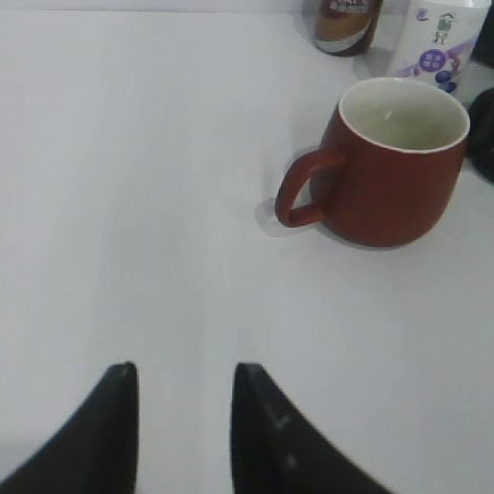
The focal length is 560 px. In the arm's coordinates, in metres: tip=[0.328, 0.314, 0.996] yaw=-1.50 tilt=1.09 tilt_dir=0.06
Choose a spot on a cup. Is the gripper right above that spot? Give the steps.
Cup: at (387, 159)
Going straight down, the gripper lands: below the image
Gap right in the image ≈ 0.123 m
Gap up in the image ≈ 0.205 m
Image right, in the arm's axes = (cos(yaw), sin(yaw)) = (cos(-1.50), sin(-1.50)) = (0.071, -0.997)
Image up, in the arm's axes = (-sin(yaw), cos(yaw)) = (0.997, 0.071)
Move = gap right × image right + gap up × image up = 0.123 × (0.071, -0.997) + 0.205 × (0.997, 0.071) = (0.213, -0.108) m
New position = tip + move = (0.328, 0.314) + (0.213, -0.108) = (0.541, 0.206) m
Length of the move = √(0.213² + (-0.108)²) = 0.239 m
Lined up (within 0.02 m)? 0.239 ≥ 0.02, so no
